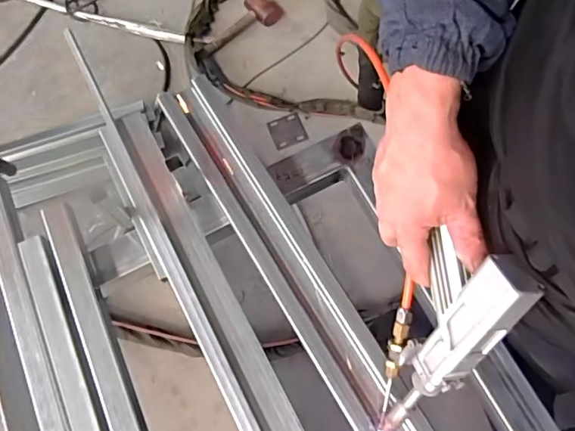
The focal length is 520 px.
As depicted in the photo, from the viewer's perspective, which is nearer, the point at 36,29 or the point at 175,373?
the point at 175,373

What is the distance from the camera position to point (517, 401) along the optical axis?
1.941 ft

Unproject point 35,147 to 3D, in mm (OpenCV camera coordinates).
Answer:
(-777, -209, 1601)

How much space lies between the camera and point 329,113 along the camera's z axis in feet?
5.286

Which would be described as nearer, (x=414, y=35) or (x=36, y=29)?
(x=414, y=35)

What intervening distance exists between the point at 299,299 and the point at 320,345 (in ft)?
0.180

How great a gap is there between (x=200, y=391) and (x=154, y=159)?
859 mm

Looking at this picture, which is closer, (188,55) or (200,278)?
(200,278)

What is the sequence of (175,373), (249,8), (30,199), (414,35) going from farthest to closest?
(249,8), (30,199), (175,373), (414,35)

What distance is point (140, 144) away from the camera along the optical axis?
0.675 m

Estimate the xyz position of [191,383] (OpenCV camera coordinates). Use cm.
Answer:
(-25.0, 44.0, 135.5)

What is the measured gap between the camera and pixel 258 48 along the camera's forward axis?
5.724 ft

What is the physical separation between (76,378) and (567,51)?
0.557 metres

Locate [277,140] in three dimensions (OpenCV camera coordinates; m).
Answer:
(-0.032, -0.234, 1.610)

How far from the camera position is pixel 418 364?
0.457 meters

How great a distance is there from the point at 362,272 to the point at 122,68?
105.8cm

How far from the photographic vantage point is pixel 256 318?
1.367m

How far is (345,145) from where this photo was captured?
27.50 inches

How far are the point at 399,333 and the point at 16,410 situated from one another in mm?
423

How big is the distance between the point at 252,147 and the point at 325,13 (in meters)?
0.575

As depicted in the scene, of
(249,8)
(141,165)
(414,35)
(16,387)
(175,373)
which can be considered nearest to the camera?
(414,35)

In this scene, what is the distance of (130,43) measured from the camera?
178.7 cm

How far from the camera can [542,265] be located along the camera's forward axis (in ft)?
1.237
